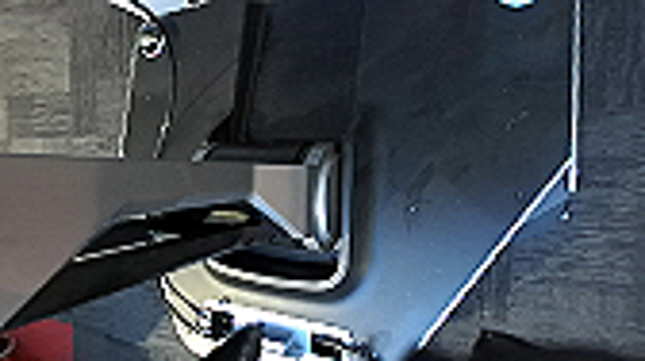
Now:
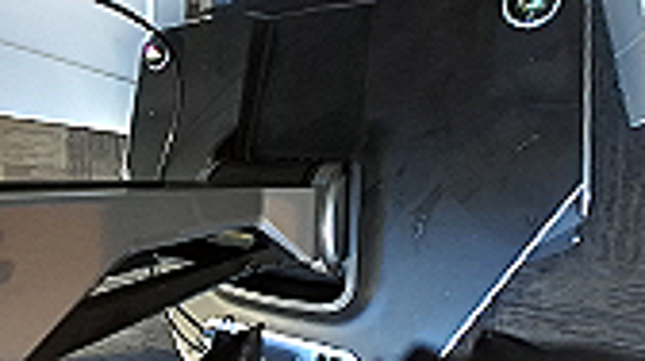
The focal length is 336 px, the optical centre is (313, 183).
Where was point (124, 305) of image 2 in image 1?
[116, 269]
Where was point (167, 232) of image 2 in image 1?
[159, 200]
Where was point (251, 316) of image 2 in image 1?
[247, 297]
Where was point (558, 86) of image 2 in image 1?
[547, 63]
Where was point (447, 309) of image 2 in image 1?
[438, 285]
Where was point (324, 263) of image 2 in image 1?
[316, 240]
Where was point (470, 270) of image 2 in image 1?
[460, 247]
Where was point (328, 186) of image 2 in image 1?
[320, 166]
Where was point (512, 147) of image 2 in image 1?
[501, 125]
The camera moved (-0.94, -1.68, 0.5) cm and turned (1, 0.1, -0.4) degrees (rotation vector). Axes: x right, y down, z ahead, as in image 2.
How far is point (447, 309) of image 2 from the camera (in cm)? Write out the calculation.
Match in image 1: (438, 285)
Lens distortion: small
Without the rotation = (438, 285) rotated by (-1, -0.1, 0.4) degrees = (437, 292)
Disparity in y = 292 − 309 = -17 px
Pixels from centre = 292 − 183 = 109 px
Depth = (focal length × move down − pixels from centre × move ahead) ÷ disparity = (336 × (-1.68) − 109 × 0.5) ÷ (-17) = (-564.48 − 54.5) ÷ (-17) = -618.98 ÷ (-17) = 36.4 cm
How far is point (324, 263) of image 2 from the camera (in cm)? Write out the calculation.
Match in image 1: (316, 240)
Lens distortion: small
Without the rotation = (316, 240) rotated by (-1, -0.1, 0.4) degrees = (315, 246)
Disparity in y = 246 − 263 = -17 px
Pixels from centre = 246 − 183 = 63 px
Depth = (focal length × move down − pixels from centre × move ahead) ÷ disparity = (336 × (-1.68) − 63 × 0.5) ÷ (-17) = (-564.48 − 31.5) ÷ (-17) = -595.98 ÷ (-17) = 35.1 cm
